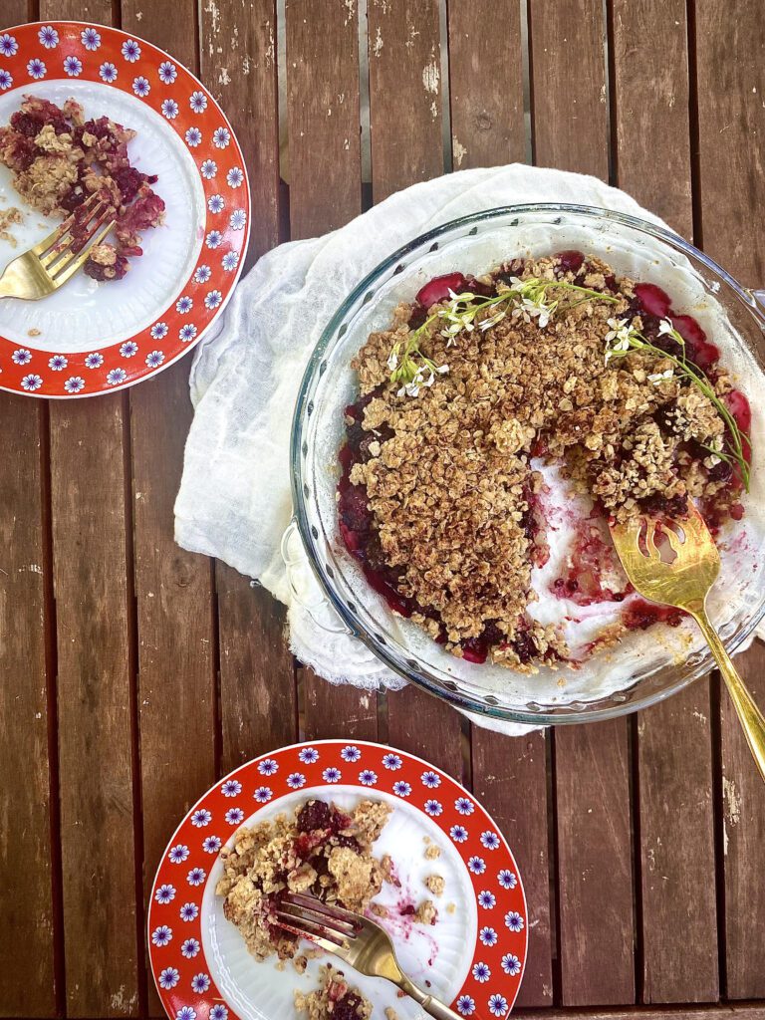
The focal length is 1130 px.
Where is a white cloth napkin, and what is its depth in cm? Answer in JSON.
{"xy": [269, 383], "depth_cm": 58.9}
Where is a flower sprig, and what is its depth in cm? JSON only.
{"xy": [473, 317], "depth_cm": 53.8}
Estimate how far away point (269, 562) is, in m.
0.592
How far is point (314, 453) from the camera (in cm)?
55.1
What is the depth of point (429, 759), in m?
0.605
